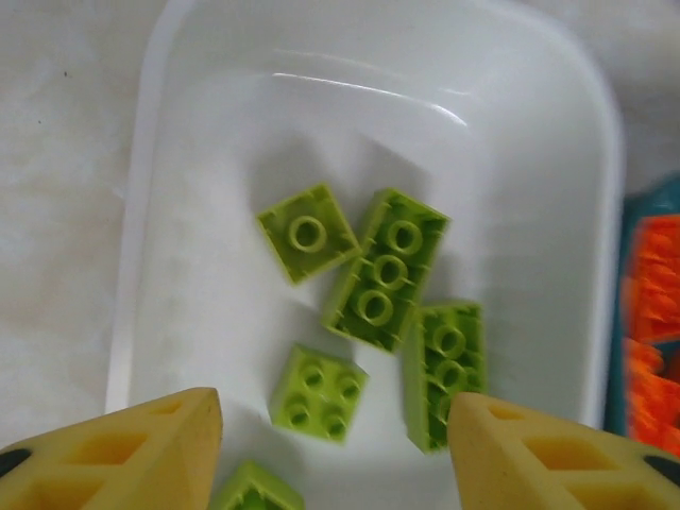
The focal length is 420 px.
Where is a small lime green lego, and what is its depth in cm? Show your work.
Position in the image: (308, 233)
Edge pixels: (289, 198), (327, 269)
Apparent span = sqrt((327 - 289)^2 + (269 - 198)^2) = 81 px
True span ≈ 3.2 cm
Depth = focal length * true span / apparent span = 420 * 3.2 / 81 = 16.6 cm
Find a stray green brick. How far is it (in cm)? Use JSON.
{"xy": [253, 488], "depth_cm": 16.1}
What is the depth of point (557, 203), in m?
0.17
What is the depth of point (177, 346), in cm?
16.8
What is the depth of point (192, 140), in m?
0.16
